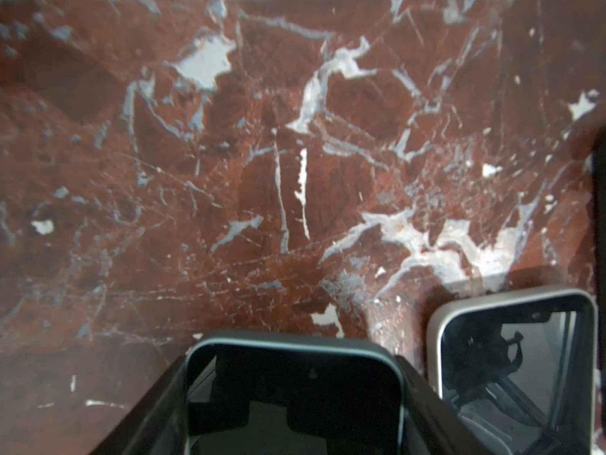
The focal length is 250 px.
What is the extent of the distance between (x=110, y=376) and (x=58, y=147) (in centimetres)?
7.9

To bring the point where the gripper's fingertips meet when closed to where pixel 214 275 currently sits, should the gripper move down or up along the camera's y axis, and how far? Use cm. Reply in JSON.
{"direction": "up", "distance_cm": 3.4}

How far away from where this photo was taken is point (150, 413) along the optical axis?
2.62 inches

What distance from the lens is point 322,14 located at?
0.094 metres

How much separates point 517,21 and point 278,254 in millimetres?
131

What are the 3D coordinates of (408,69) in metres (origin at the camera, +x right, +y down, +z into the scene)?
(0.041, -0.058, 0.101)

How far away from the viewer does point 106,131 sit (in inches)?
3.37

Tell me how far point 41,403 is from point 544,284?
209 mm

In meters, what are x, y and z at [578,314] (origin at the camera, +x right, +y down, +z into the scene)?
(0.114, 0.034, 0.110)

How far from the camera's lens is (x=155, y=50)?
3.39 inches

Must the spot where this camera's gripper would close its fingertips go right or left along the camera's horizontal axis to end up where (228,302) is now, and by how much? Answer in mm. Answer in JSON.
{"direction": "left", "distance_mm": 24}

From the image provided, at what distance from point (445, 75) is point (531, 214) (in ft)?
0.223

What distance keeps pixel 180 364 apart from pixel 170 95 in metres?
0.088

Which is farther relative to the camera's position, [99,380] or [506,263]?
[506,263]

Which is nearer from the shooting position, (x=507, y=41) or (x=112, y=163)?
(x=112, y=163)

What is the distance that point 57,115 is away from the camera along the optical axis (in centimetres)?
8.3

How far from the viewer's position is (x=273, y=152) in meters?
0.095

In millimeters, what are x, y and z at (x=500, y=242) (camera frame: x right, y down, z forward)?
(85, 6, 114)

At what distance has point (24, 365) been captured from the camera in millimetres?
87

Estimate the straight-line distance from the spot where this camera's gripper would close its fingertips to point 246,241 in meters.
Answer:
0.049

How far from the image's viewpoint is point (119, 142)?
0.284 feet

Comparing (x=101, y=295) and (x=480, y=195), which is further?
(x=480, y=195)

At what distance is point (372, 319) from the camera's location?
0.351 feet

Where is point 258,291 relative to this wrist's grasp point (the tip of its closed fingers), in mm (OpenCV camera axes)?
(-13, -27, 4)

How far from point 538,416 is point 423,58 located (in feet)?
0.486
